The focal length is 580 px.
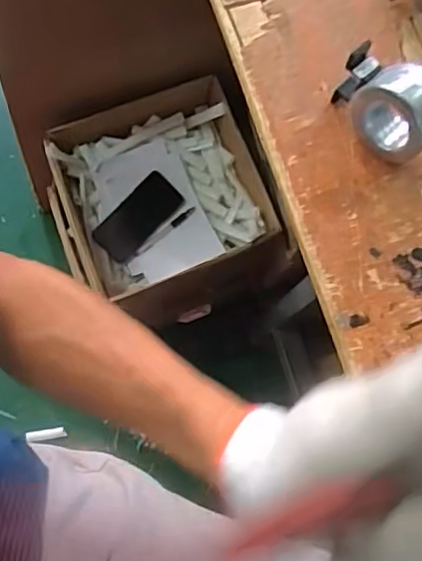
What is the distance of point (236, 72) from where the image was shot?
0.553 meters

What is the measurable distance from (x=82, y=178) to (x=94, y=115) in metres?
0.110

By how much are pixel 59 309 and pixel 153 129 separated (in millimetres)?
769

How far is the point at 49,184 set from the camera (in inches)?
44.48

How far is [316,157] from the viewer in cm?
53.0

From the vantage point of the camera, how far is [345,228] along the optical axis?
1.688 feet

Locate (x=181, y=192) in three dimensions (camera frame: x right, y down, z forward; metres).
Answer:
(-0.063, -0.155, 1.061)

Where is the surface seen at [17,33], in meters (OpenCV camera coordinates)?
(-0.276, -0.344, 0.801)

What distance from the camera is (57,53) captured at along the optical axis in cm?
85.4

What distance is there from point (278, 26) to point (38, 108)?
0.533 meters

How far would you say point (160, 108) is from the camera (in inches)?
41.87

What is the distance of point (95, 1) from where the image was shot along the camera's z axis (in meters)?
0.786

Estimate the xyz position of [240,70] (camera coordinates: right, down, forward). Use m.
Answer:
(0.021, -0.188, 0.548)

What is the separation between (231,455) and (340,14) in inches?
18.12

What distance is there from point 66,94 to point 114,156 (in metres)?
0.144

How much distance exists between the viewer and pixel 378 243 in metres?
0.515

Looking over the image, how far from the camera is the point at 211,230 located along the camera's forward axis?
3.469ft
